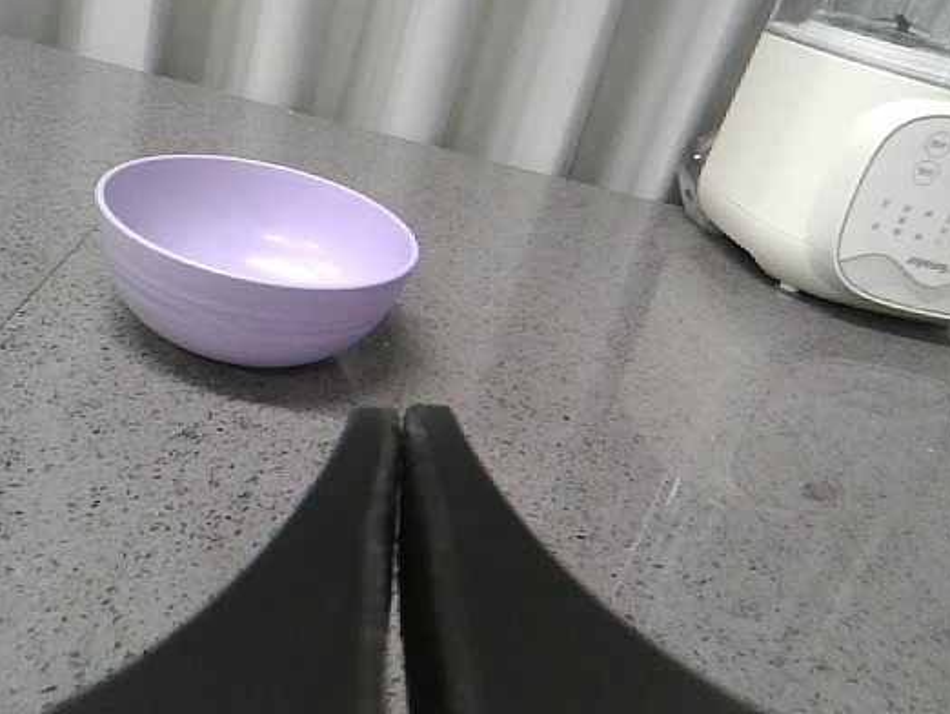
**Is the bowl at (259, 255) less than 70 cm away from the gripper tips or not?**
Yes.

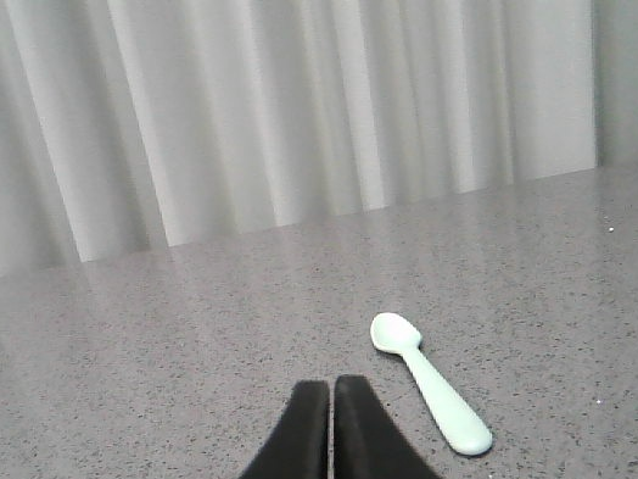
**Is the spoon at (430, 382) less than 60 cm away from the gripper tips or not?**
Yes.

